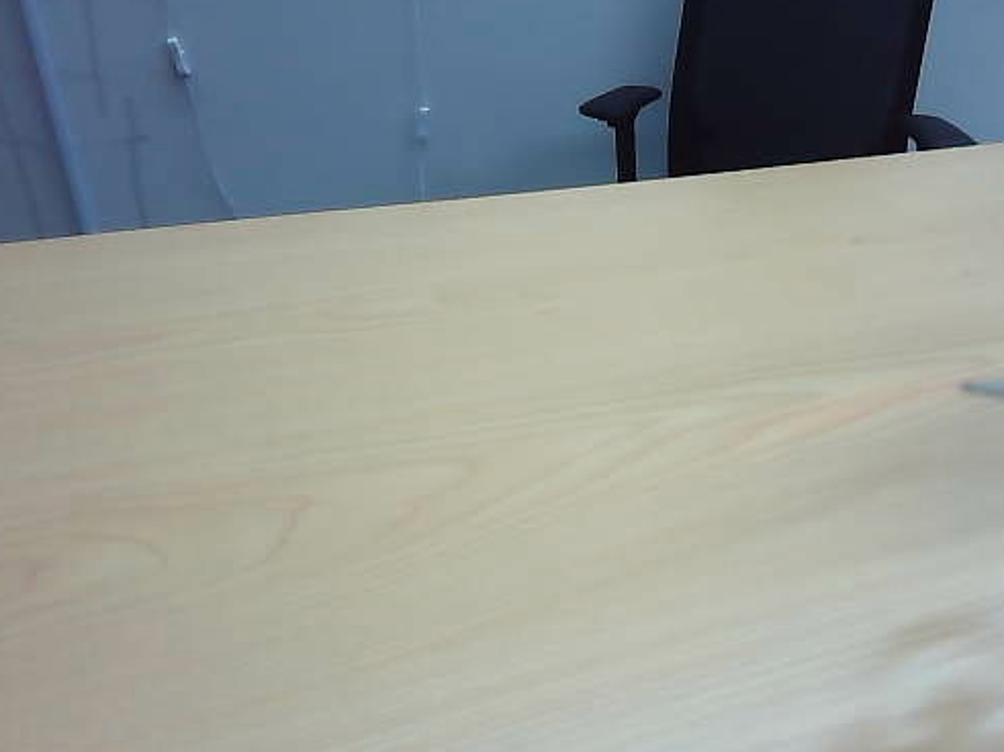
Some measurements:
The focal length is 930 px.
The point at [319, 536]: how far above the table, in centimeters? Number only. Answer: 0.0
